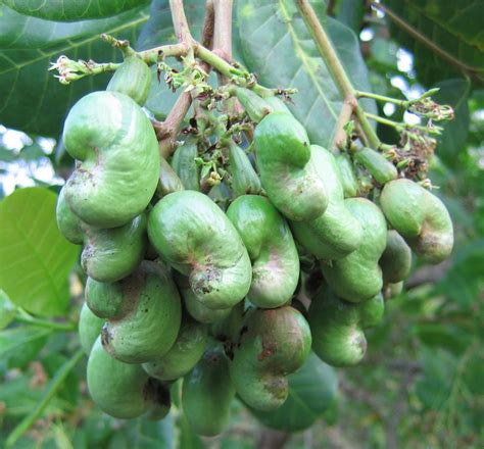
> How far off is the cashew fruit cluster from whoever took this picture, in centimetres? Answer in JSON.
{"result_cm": 27.1}
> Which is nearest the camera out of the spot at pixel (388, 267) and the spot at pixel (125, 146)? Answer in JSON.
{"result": "spot at pixel (125, 146)"}
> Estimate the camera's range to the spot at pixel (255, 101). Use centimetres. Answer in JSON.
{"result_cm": 29.6}
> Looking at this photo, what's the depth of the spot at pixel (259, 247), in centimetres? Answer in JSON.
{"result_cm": 28.4}
